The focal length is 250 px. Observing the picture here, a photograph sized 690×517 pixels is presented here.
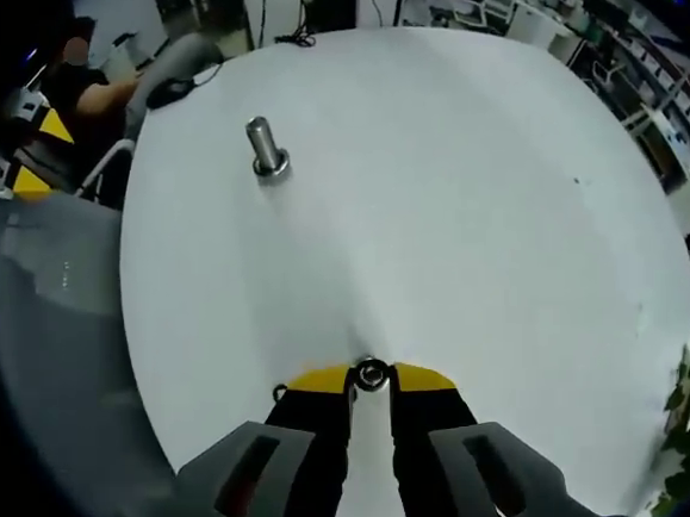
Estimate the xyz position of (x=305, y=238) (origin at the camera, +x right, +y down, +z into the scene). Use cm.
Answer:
(-3.3, -1.6, 20.7)

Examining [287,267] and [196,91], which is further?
[196,91]

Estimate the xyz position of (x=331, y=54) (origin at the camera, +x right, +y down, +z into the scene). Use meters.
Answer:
(-0.029, -0.339, 0.317)

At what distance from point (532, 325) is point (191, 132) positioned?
17.81 inches

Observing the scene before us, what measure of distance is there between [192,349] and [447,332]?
21.2 cm

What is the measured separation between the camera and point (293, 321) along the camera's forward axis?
0.186 meters

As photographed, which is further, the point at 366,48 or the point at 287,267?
the point at 366,48

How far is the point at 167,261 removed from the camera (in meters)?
0.206

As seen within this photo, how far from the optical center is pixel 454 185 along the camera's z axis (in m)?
0.222

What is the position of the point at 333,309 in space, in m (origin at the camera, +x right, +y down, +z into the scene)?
(-0.009, 0.038, 0.188)

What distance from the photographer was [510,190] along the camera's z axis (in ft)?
0.722

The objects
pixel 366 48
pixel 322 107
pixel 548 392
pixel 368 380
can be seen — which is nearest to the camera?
pixel 368 380

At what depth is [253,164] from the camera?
21.8 cm

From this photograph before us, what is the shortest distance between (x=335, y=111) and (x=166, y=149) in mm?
239

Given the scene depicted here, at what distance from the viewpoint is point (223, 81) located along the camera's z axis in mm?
308

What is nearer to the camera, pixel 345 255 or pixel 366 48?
pixel 345 255

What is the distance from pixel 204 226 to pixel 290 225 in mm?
89

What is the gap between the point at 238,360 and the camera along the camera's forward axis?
0.176 m

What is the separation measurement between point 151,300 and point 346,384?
218mm

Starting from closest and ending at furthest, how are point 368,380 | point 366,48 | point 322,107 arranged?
point 368,380 < point 322,107 < point 366,48

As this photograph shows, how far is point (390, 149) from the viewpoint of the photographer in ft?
0.779

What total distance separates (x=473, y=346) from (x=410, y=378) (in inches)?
4.54

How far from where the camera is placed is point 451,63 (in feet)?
1.019
